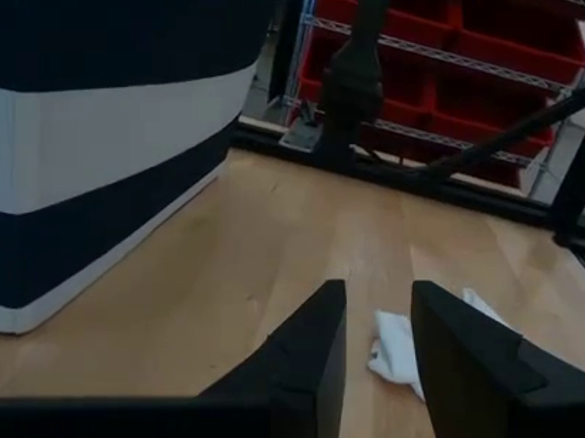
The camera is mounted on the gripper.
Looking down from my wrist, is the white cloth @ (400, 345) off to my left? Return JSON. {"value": false}
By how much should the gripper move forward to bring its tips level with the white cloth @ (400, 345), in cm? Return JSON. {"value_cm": 19.3}
